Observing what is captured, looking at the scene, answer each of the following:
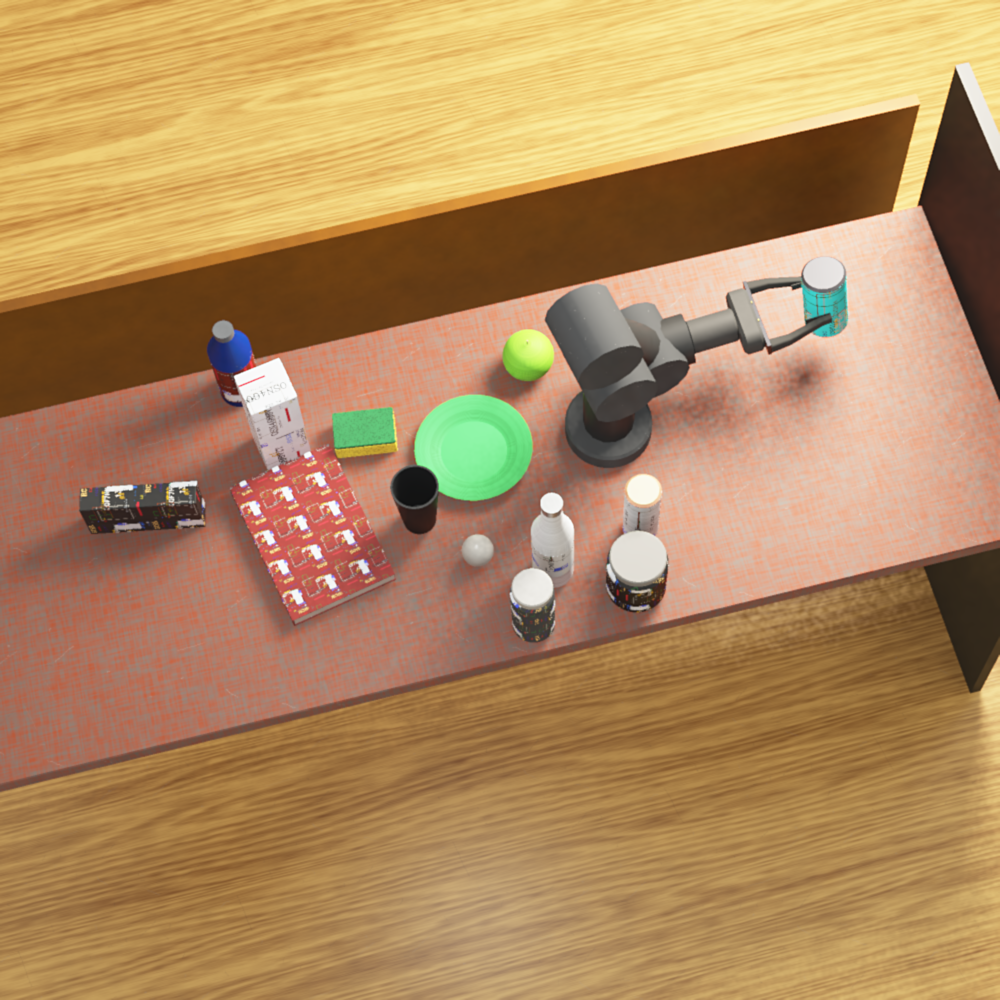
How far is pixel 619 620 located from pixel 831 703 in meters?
0.806

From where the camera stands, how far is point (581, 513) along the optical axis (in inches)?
120.73

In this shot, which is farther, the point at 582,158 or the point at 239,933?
the point at 582,158

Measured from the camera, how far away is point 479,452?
3110 millimetres

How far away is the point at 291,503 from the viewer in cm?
306.5

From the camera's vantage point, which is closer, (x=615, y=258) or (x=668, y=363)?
(x=668, y=363)

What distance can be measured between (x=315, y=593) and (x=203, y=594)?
0.558 ft

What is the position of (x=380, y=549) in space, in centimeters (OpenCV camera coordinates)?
(-17.6, 7.3, 302.9)

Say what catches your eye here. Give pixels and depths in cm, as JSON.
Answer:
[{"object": "book", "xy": [312, 534], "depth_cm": 304.3}, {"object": "cup", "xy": [416, 497], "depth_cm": 305.7}]

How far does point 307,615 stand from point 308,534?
0.412 ft

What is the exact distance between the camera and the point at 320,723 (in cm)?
367.1

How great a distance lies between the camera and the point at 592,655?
3.709 metres

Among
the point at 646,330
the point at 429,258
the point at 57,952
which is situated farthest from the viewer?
the point at 57,952

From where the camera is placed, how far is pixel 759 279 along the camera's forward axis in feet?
10.104

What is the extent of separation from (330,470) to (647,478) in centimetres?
48.9

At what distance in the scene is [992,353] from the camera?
10.178 ft

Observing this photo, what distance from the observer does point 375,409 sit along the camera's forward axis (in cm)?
311.2

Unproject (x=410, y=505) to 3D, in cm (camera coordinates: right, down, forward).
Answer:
(-13.4, 0.8, 306.9)
